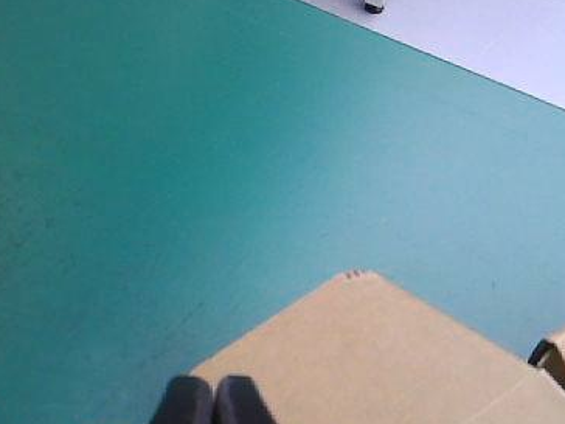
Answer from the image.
Quick one: depth of the spot at <339, 420>? Tell me briefly.
Roughly 376mm from the viewpoint.
Quick one: depth of the spot at <190, 263>? Tell me briefly.
Roughly 503mm from the viewpoint.
Quick one: depth of the spot at <497, 20>? Tell me briefly.
Roughly 1999mm from the viewpoint.
Quick one: depth of the spot at <536, 236>? Tell me briefly.
Roughly 566mm from the viewpoint.
Quick one: depth of the spot at <61, 410>? Tell me briefly.
Roughly 422mm from the viewpoint.
Quick one: depth of the spot at <193, 31>? Tell me briefly.
Roughly 662mm from the viewpoint.
Depth of the spot at <536, 252> from the viewer? Tell me briefly.
It's about 557mm away.
